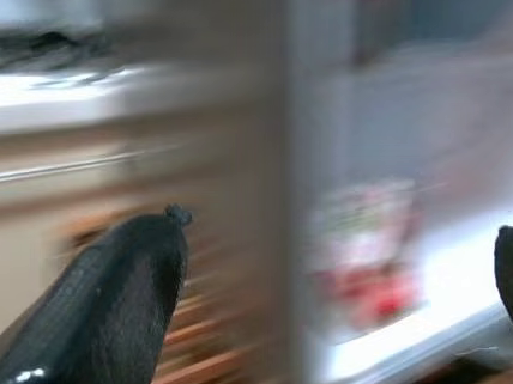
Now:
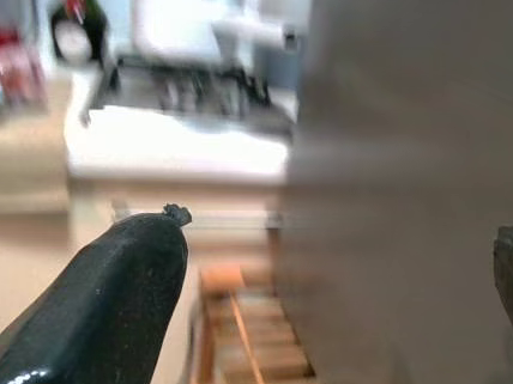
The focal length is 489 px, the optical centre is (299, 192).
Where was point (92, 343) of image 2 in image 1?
on the gripper
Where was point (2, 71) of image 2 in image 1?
out of view
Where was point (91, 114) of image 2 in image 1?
out of view
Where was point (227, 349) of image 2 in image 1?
hidden
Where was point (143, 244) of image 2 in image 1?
on the gripper
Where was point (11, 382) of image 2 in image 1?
on the gripper
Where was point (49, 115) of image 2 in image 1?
out of view
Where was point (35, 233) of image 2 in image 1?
out of view
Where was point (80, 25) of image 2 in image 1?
out of view
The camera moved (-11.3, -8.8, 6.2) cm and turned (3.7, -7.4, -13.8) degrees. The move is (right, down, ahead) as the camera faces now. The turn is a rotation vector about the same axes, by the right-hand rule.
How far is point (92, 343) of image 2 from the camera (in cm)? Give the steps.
Match in image 1: it moves with the camera, so can't triangulate
Depth by eye ≈ 6.2 cm
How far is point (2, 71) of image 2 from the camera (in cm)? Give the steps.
Match in image 1: out of view, so can't triangulate
Depth by eye ≈ 51.9 cm
